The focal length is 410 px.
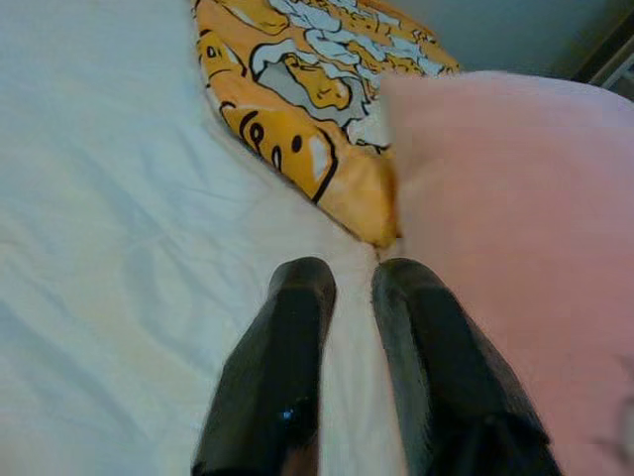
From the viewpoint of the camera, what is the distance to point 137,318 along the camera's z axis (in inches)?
8.42

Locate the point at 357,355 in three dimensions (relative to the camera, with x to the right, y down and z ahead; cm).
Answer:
(2.4, 7.5, 25.9)

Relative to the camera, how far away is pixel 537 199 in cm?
25.6

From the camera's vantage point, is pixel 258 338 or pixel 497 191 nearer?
pixel 258 338

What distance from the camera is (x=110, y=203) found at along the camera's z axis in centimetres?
26.1

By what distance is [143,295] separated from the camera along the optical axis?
8.87 inches

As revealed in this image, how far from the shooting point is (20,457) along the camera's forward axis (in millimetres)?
156

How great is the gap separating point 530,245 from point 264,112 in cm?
25.0

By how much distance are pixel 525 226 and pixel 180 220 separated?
0.735 feet

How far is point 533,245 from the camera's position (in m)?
0.241

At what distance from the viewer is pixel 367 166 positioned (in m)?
0.375

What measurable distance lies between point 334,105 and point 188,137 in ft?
0.663

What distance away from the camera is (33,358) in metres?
0.180

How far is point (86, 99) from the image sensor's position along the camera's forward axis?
0.324 m

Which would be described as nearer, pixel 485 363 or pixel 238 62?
pixel 485 363

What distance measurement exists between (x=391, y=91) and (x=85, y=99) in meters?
0.268

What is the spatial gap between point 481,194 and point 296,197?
15.0 cm

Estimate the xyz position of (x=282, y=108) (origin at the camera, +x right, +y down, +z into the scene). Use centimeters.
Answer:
(-3.5, -12.2, 37.8)

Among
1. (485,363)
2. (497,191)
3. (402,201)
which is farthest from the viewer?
(402,201)

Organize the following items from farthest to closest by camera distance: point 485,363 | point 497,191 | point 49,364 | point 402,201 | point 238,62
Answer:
point 238,62 → point 402,201 → point 497,191 → point 49,364 → point 485,363

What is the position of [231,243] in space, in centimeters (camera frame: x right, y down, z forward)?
(-6.2, 0.3, 28.2)

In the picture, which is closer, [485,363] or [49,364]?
[485,363]

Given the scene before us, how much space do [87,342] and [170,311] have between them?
44 mm
